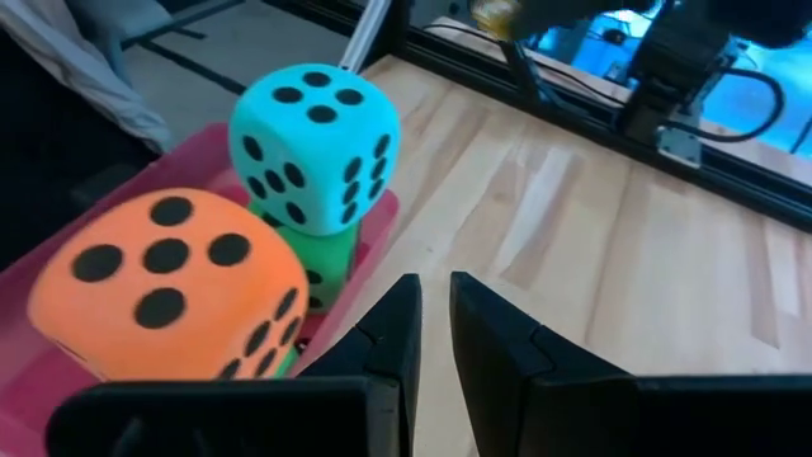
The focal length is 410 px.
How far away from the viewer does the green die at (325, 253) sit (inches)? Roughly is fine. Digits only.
11
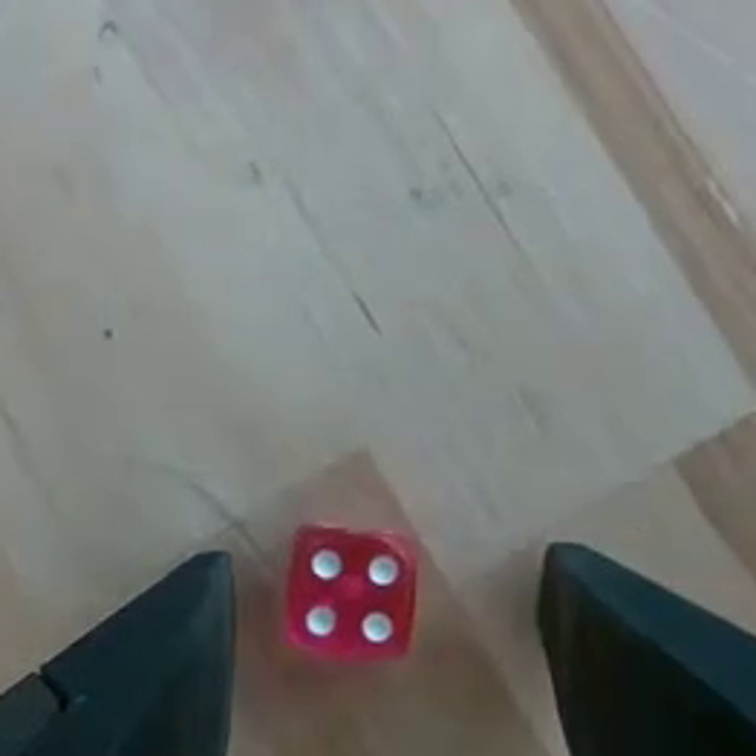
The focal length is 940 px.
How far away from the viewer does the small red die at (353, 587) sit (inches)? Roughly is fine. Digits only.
4
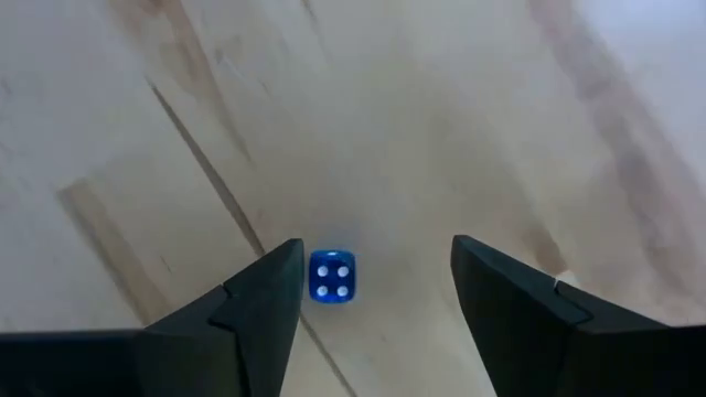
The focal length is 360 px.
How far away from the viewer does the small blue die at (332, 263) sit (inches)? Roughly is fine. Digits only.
4
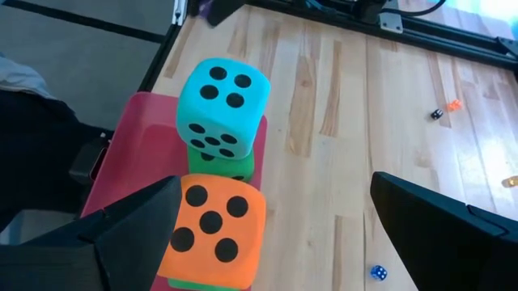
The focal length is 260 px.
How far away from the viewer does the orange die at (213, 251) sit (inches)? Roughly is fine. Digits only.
7
